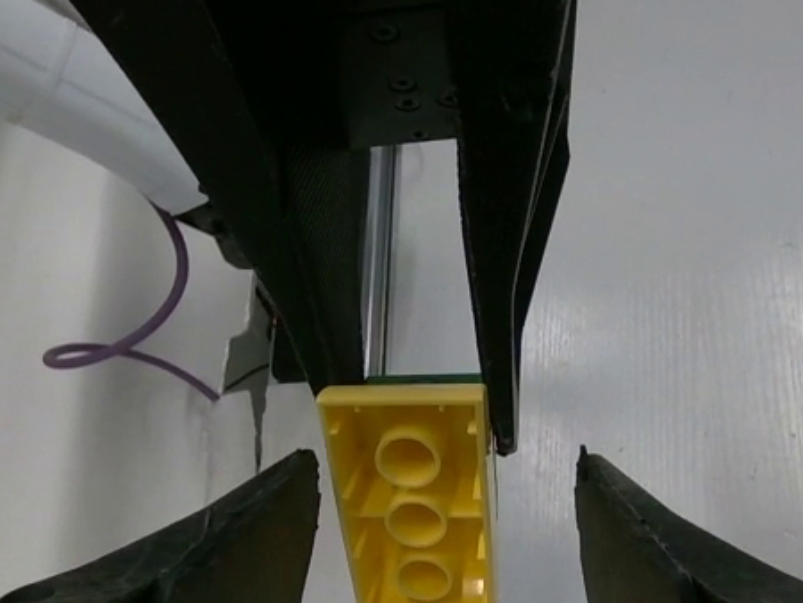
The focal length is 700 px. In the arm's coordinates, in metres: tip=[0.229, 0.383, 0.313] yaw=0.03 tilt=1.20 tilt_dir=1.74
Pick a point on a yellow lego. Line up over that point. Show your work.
Yellow lego: at (409, 445)
Spot straight below the gripper: (444, 466)
Offset right in the image ≈ -0.003 m
Offset up in the image ≈ 0.003 m
Image right, in the arm's axes = (cos(yaw), sin(yaw)) = (cos(0.03), sin(0.03)) = (1.000, 0.030)
Image up, in the arm's axes = (-sin(yaw), cos(yaw)) = (-0.030, 1.000)
Move = offset right * image right + offset up * image up = -0.003 * (1.000, 0.030) + 0.003 * (-0.030, 1.000) = (-0.003, 0.003) m
Target = tip + move = (0.229, 0.383) + (-0.003, 0.003) = (0.226, 0.386) m
Length of the move = sqrt((-0.003)^2 + 0.003^2) = 0.004 m
Already lined up (within 0.02 m)? 0.004 < 0.02, so yes
